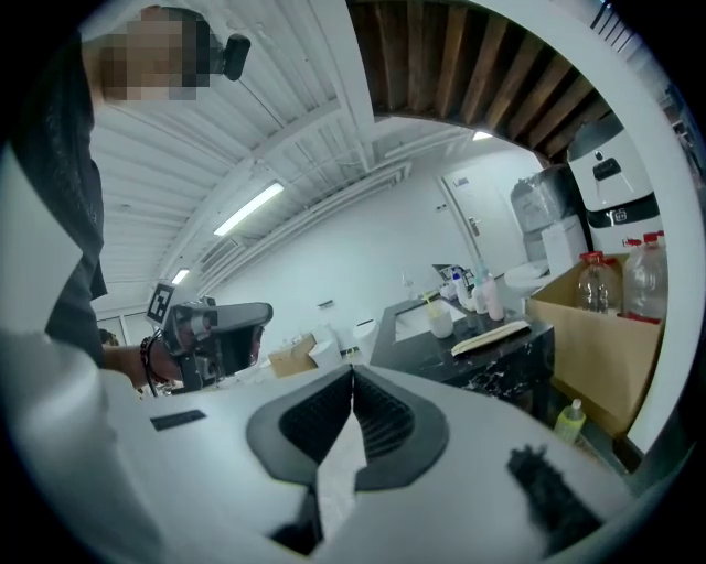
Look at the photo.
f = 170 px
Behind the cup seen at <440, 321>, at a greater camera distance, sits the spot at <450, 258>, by 2.13 m.
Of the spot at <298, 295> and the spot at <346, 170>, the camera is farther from the spot at <298, 295>.
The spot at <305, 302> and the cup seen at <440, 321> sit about 2.95 m from each other.
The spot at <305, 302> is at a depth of 3.13 m.
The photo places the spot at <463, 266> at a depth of 2.56 m.
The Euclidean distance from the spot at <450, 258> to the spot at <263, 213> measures 3.29 m.
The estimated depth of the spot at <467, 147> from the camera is 2.35 m.
